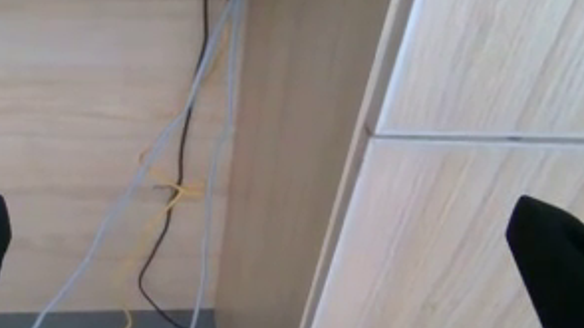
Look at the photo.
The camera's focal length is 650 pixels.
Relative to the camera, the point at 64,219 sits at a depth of 1083 millimeters.
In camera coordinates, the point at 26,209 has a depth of 1063 millimeters.
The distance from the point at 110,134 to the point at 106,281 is 335 millimeters.
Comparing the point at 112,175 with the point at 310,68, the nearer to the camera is the point at 310,68.
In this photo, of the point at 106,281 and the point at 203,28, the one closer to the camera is the point at 203,28.
